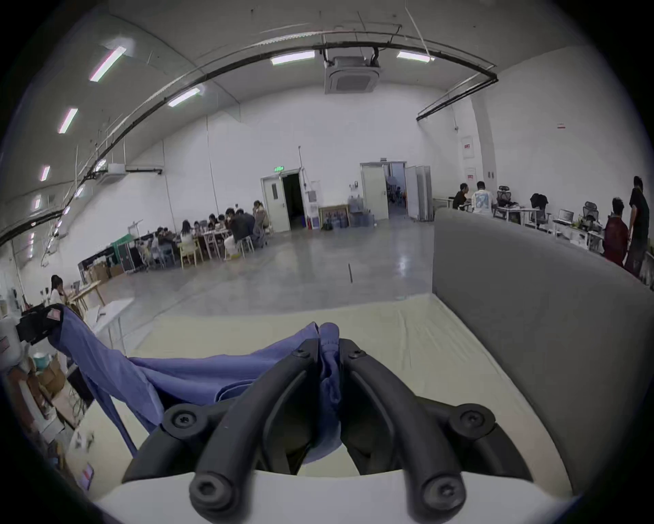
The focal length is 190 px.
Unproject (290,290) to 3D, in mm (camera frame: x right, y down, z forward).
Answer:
(-492, 370, 2552)

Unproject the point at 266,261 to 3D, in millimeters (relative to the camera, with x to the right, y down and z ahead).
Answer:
(-1266, -14, 3954)

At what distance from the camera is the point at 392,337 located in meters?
0.819

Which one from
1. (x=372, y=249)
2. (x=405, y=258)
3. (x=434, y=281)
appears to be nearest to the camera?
(x=434, y=281)

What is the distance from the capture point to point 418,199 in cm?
568.1

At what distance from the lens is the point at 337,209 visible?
630.3cm

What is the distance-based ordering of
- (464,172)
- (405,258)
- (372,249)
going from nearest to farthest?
1. (405,258)
2. (372,249)
3. (464,172)

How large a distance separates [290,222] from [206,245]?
3341mm

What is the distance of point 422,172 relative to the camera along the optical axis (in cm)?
527.6

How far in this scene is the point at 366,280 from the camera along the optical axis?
2548 mm

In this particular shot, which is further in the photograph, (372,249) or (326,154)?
(326,154)

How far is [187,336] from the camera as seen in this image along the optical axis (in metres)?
0.964

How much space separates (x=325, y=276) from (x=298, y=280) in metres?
0.415

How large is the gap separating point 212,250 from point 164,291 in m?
2.239

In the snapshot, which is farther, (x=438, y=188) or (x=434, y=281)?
(x=438, y=188)

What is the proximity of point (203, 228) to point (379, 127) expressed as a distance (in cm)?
692.4

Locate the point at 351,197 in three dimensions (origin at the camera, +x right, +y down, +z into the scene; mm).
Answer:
(855, -2271, 6465)

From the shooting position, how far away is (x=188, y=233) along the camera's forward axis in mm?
4277

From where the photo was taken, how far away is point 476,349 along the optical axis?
0.609m

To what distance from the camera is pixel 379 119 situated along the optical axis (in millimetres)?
5651

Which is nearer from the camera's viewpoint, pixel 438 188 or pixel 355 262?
pixel 355 262

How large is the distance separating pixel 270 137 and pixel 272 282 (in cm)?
573.4

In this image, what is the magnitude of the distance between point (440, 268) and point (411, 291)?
1187 mm
